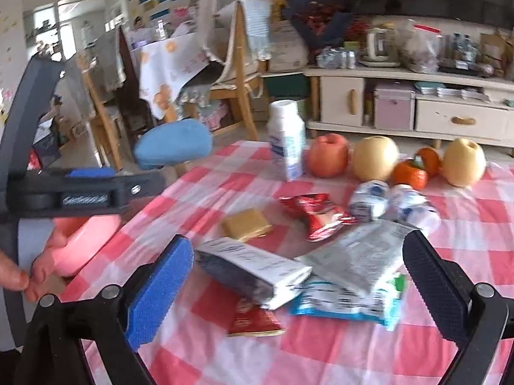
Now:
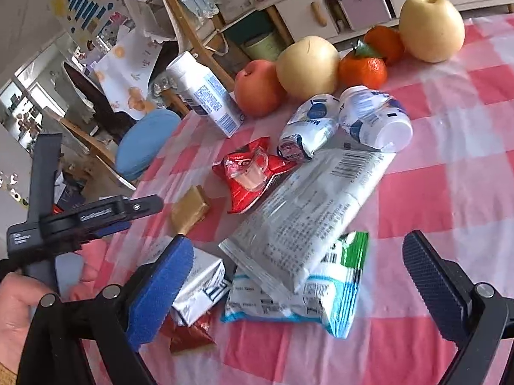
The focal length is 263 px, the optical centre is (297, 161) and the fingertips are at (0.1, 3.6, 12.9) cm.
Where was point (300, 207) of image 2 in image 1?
[371, 247]
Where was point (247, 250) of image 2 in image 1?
[327, 266]
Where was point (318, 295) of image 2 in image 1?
[383, 300]
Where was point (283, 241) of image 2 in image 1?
[363, 264]
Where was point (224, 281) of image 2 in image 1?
[301, 284]
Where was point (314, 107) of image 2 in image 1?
[374, 188]
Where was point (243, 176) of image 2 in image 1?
[321, 216]
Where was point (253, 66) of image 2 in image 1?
[333, 137]
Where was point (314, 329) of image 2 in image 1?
[363, 327]
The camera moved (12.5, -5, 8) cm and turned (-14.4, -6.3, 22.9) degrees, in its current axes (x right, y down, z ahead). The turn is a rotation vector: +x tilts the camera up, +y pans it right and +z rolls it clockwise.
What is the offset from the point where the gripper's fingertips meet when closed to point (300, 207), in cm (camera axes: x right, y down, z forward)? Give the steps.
Match in image 1: (371, 247)
Lens distortion: too large to triangulate
Estimated depth ≈ 18.8 cm
Right of the camera = (x - centre x) · depth / focal length = (300 - 297) · 18.8 / 263 = 0.2 cm
Down from the camera = (y - centre y) · depth / focal length = (207 - 161) · 18.8 / 263 = 3.3 cm
Offset = (right, down, depth) - fingertips = (0.2, 3.3, 18.8) - (0.1, 3.6, 12.9) = (0.1, -0.3, 5.9) cm
Between the fingers? no
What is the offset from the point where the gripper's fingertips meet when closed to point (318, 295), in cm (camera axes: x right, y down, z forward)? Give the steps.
Match in image 1: (383, 300)
Lens distortion: too large to triangulate
Estimated depth ≈ 14.0 cm
Right of the camera ≈ 1.3 cm
Down from the camera ≈ 7.9 cm
Offset = (right, down, depth) - fingertips = (1.3, 7.9, 14.0) - (0.1, 3.6, 12.9) = (1.2, 4.3, 1.1) cm
Between the fingers? no
